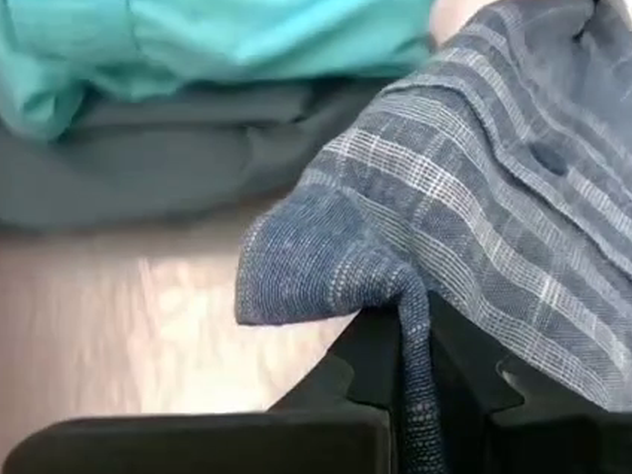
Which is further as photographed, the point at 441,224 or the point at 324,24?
the point at 324,24

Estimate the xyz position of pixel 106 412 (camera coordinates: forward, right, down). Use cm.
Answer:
(25.4, -10.5, 8.9)

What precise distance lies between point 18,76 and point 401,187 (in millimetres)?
218

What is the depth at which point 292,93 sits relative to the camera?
0.822 feet

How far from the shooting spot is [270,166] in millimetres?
251

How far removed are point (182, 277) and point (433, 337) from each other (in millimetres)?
219

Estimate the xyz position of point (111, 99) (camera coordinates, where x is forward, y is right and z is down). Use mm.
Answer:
(262, -106, -72)

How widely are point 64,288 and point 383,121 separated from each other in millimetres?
225

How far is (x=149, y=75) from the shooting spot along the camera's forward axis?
25.0cm

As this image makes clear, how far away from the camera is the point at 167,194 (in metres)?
0.26

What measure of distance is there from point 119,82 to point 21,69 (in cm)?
4.3

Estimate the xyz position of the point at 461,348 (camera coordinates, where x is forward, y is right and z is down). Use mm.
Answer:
(75, 23, 18)

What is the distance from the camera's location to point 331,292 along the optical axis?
9.3cm

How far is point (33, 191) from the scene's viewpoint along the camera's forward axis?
270 mm

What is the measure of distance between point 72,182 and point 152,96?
0.206 feet

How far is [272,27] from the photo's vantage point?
236mm

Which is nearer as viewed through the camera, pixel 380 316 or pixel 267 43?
pixel 380 316

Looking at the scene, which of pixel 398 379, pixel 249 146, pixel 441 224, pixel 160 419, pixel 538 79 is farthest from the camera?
pixel 249 146

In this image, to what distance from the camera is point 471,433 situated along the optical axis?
6.2 centimetres

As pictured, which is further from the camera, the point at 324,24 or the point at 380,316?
the point at 324,24

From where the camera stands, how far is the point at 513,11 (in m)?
0.17

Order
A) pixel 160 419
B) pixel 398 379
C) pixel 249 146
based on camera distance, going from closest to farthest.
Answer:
pixel 160 419
pixel 398 379
pixel 249 146

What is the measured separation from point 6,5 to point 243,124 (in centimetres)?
12.1
